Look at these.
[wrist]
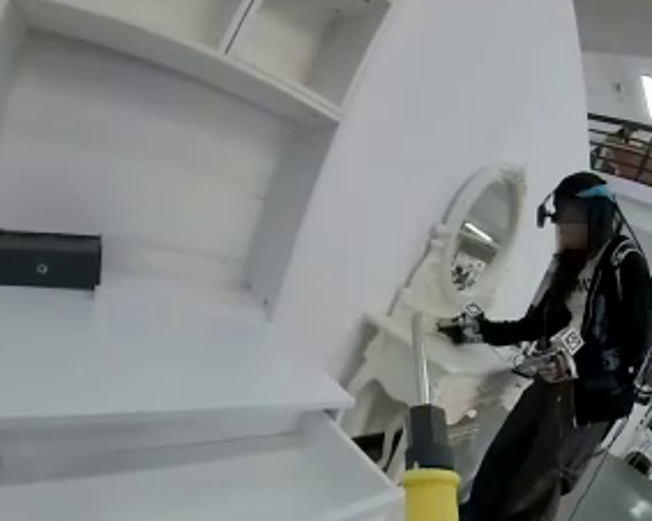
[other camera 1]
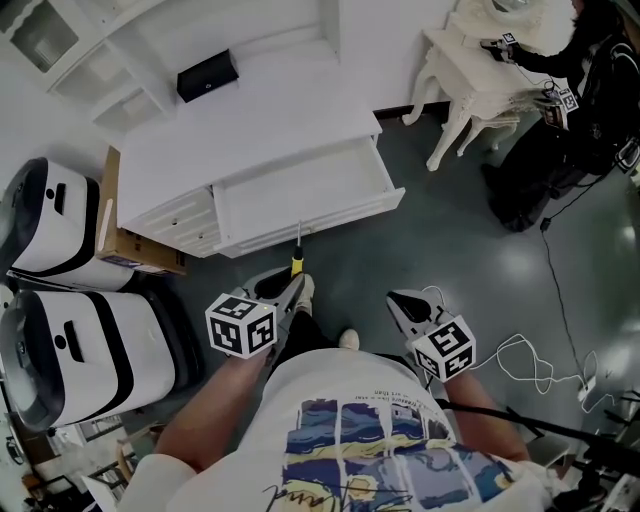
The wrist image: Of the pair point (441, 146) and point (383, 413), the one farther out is point (383, 413).
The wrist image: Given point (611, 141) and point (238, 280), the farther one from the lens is point (611, 141).
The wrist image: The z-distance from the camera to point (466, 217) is 145 cm.
